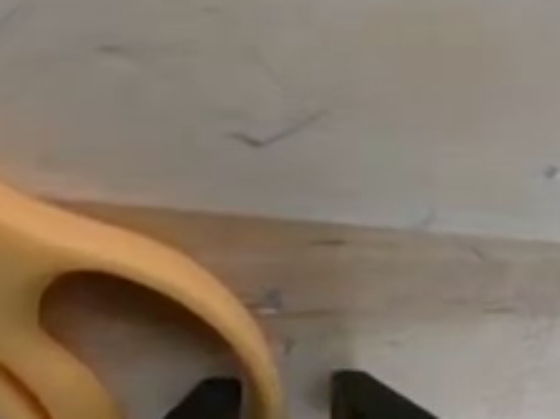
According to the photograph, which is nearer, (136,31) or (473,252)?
(136,31)

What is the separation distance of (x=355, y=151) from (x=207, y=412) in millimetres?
34

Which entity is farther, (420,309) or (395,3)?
(420,309)

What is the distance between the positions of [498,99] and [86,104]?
4.6 centimetres

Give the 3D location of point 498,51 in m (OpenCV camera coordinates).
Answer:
(0.023, -0.017, 0.092)

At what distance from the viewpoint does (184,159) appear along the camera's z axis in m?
0.091

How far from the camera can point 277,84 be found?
0.089 metres

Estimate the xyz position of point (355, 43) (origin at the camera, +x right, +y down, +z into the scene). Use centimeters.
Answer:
(0.8, -1.7, 8.8)

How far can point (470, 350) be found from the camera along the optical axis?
0.112m

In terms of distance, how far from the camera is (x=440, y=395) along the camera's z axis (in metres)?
0.116

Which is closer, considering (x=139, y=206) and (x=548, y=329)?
(x=139, y=206)

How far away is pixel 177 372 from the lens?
10.2 centimetres

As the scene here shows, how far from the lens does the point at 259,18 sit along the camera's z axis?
0.279ft

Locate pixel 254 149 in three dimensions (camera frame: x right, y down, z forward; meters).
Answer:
(-0.003, -0.007, 0.092)

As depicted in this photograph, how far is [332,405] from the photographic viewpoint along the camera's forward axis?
10.8 centimetres

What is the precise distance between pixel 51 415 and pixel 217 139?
0.041 m

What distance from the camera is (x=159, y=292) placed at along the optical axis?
9.2cm

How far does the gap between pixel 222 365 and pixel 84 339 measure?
18mm

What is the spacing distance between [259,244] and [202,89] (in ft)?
0.070

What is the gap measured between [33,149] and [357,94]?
0.117 feet

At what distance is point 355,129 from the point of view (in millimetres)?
93
